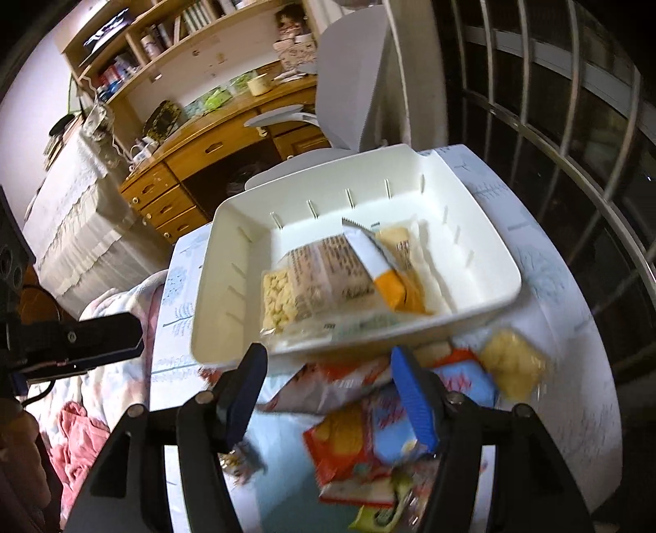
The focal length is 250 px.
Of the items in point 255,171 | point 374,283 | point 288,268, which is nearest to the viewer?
point 374,283

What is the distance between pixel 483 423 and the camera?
6.3cm

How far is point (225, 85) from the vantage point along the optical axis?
1021 mm

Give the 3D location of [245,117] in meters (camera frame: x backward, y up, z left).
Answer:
(-0.804, 0.659, 0.334)

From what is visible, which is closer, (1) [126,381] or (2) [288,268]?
(2) [288,268]

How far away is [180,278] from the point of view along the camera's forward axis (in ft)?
1.386

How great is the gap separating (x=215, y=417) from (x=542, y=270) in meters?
0.367

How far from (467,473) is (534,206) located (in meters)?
0.583

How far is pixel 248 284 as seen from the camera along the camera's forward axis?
35.2 centimetres

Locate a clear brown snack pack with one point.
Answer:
(332, 271)

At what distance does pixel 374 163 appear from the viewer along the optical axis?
0.321m

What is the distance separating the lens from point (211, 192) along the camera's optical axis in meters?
1.258

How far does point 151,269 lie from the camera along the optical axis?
1.237 m

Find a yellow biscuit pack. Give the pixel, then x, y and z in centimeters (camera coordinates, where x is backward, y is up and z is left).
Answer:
(513, 363), at (-18.3, -7.7, -17.4)

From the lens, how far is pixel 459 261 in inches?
11.18

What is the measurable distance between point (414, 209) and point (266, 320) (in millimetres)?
257

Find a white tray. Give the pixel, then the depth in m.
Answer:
[222, 263], 0.312 m

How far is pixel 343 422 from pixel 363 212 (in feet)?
0.950

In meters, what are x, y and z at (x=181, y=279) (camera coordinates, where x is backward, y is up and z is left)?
(-0.420, 0.005, 0.283)
